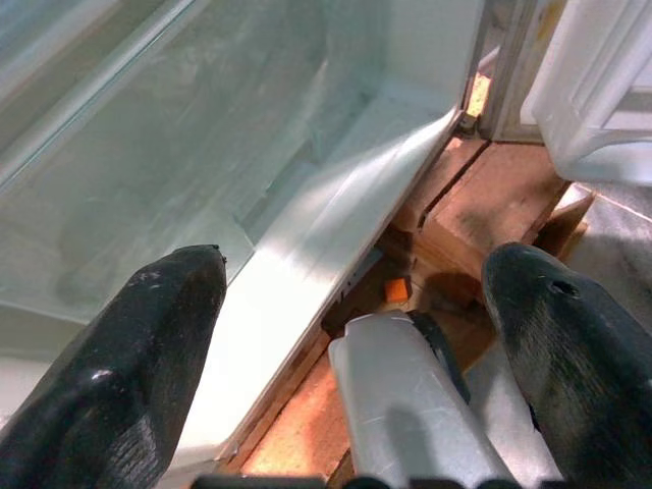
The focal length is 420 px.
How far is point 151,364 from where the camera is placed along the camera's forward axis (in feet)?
0.202

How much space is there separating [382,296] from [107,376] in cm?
59.5

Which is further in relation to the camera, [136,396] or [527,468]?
[527,468]

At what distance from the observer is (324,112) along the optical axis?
0.401 m

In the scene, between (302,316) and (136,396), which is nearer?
(136,396)

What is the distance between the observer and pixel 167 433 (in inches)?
2.81

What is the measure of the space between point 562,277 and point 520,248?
1.8 centimetres

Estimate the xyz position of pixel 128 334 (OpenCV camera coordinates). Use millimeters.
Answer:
(-30, 13, 61)

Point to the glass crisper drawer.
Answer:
[205,142]

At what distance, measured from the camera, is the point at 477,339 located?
0.579 metres

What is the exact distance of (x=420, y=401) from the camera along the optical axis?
0.225 m

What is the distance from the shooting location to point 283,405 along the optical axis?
20.62 inches

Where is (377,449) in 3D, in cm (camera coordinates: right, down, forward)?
(2.4, 10.5, 21.2)

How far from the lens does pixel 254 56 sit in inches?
11.13

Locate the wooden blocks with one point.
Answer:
[488,205]

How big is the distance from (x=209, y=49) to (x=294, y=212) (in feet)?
0.636

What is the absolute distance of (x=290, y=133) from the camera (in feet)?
1.222

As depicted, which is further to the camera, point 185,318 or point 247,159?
point 247,159

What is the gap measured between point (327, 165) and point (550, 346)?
0.373 meters
